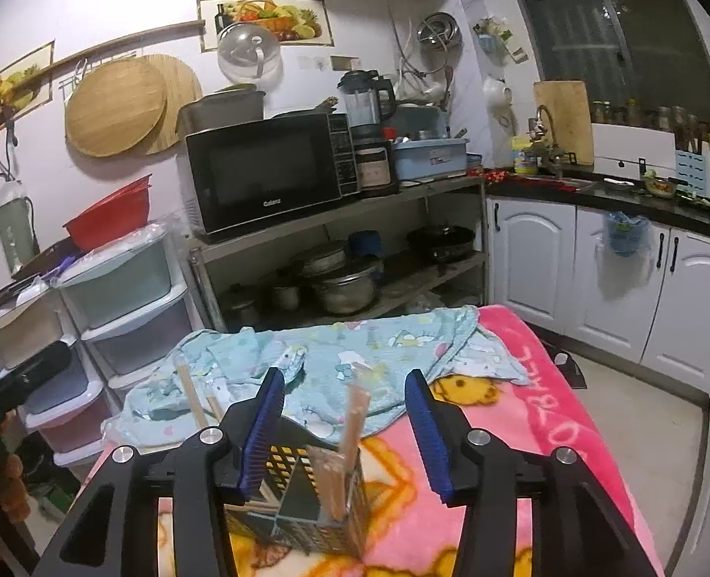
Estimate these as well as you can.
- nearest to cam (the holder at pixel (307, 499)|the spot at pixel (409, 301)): The holder at pixel (307, 499).
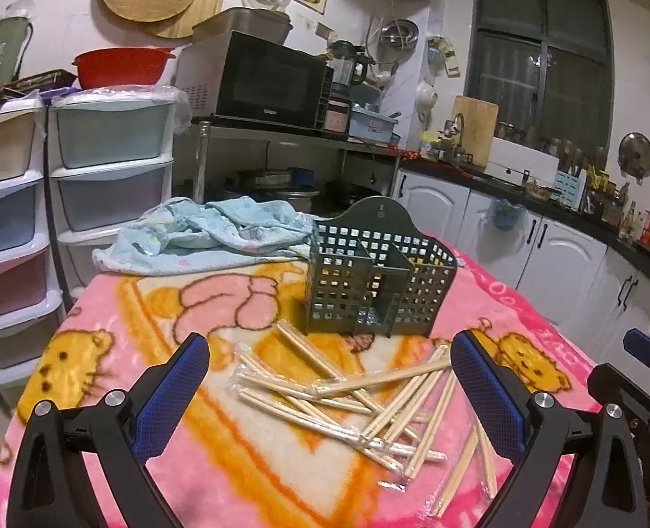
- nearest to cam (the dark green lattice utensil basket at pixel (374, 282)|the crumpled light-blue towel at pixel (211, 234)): The dark green lattice utensil basket.
